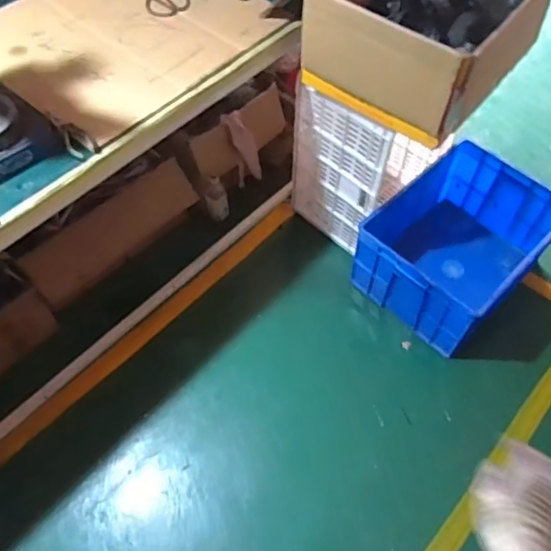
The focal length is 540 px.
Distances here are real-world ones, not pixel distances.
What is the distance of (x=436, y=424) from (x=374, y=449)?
19.0 centimetres

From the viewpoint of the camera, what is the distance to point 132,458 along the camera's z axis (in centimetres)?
144.5

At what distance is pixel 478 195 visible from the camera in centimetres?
182.4

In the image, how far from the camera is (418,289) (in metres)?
1.454

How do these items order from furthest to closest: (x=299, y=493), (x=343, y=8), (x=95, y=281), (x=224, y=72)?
1. (x=95, y=281)
2. (x=299, y=493)
3. (x=224, y=72)
4. (x=343, y=8)

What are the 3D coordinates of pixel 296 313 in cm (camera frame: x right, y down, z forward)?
(6.5, 11.9, 164.8)

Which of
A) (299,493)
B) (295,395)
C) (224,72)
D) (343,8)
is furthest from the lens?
(295,395)

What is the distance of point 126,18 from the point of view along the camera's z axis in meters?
1.312

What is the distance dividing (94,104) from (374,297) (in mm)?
968

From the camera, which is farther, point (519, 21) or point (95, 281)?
point (95, 281)

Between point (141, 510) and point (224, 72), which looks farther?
point (141, 510)

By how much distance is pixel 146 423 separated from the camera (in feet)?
4.924

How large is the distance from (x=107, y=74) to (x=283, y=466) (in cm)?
104.0

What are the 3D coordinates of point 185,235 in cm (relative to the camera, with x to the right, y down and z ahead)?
(-30.0, -13.3, 181.8)

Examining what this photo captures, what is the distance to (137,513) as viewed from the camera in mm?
1368

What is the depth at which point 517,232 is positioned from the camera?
1775mm

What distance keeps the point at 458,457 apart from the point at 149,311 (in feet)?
3.122

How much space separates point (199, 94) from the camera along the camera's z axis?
118.4cm

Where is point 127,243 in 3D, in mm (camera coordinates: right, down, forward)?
(-467, -99, 1721)

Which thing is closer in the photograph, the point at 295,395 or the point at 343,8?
the point at 343,8

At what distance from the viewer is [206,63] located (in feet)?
4.006

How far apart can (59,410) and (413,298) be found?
1007mm

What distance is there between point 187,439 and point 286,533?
0.363 metres
